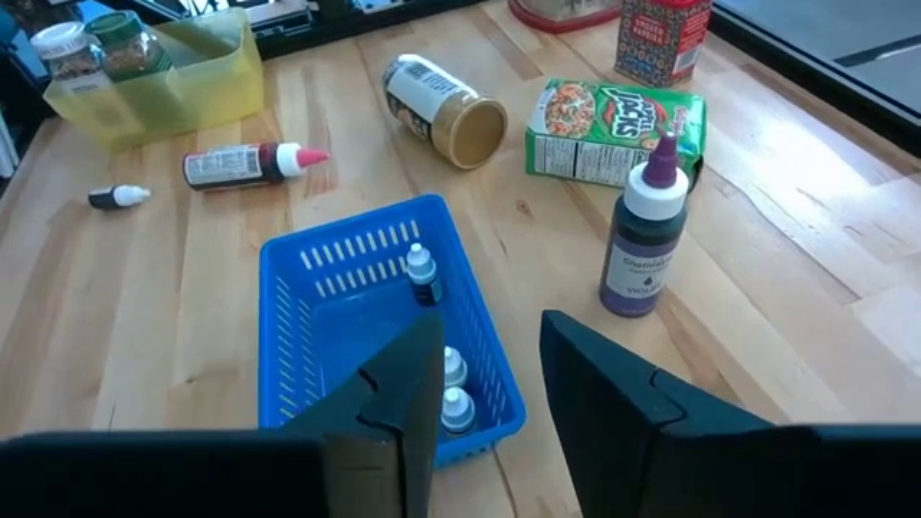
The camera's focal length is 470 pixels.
To put the purple bottle where the blue tray seen at [337, 302] is, should it go right or left in the photo?
left

Would a finger opening of 6.2 centimetres be wide enough for the purple bottle? (yes/no)
yes

